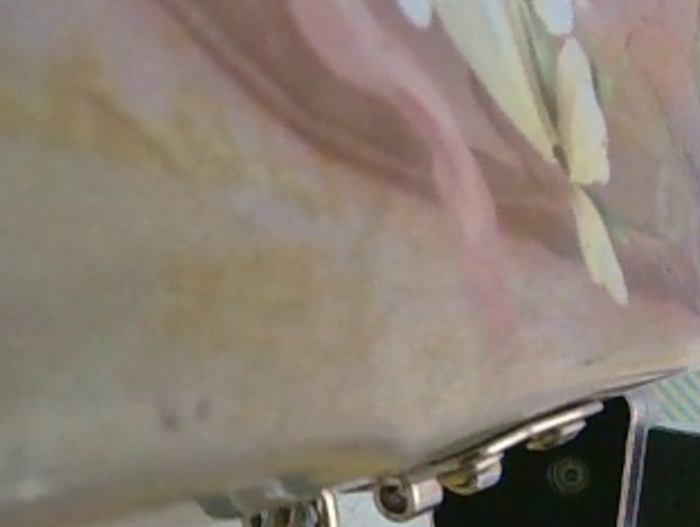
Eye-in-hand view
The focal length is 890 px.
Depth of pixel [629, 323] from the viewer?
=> It's about 11.0 cm away.
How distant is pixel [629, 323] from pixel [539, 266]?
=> I'd say 2.4 cm.
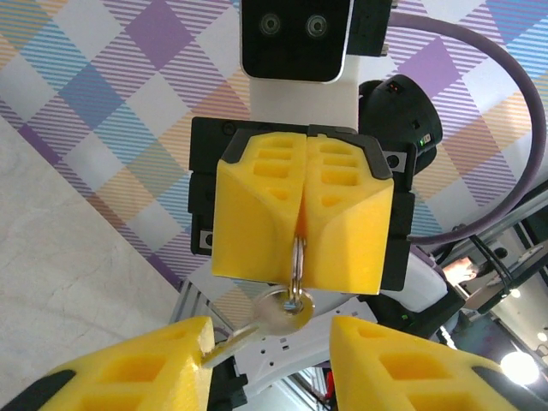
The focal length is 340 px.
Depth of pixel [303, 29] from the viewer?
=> It's about 13.2 cm away.
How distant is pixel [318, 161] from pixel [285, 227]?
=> I'd say 3.6 cm.
